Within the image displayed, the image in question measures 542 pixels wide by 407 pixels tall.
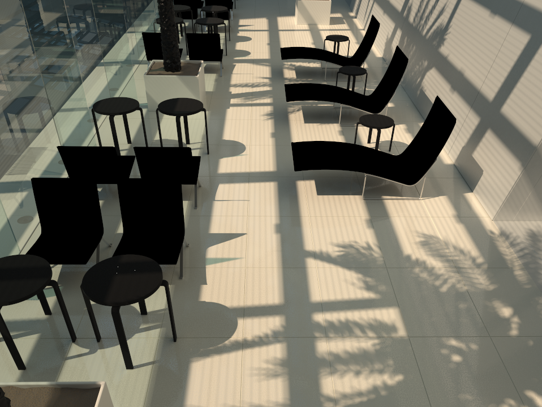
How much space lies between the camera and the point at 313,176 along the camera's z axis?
768cm

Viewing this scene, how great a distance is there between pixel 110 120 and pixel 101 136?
4.36ft

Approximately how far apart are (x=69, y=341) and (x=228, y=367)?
1.58 metres

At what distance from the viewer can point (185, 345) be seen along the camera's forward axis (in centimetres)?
459

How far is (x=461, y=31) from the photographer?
29.8 feet

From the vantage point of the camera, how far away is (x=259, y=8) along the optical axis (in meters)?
18.3

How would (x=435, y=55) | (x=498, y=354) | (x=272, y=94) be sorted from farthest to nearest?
(x=272, y=94) → (x=435, y=55) → (x=498, y=354)

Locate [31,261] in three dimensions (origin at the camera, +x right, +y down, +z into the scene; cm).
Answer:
(-215, 52, 445)

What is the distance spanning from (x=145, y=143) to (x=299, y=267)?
164 inches

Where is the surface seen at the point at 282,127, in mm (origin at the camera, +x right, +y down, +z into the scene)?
(211, -1334, 9309)

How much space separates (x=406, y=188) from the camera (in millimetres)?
7382

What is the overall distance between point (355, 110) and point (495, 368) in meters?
6.61

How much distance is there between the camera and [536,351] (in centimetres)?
457

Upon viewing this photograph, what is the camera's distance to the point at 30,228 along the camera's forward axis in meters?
6.20

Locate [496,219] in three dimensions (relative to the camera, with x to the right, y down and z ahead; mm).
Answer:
(3008, 211, 6627)

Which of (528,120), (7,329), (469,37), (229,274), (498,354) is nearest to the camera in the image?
(7,329)

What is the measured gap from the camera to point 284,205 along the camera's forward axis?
22.7ft

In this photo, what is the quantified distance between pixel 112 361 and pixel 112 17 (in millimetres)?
6831

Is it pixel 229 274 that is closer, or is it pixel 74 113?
pixel 229 274

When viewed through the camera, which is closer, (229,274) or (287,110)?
(229,274)

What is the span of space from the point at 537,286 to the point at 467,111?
3.54 metres

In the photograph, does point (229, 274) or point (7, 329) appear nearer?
point (7, 329)

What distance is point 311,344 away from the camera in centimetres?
462
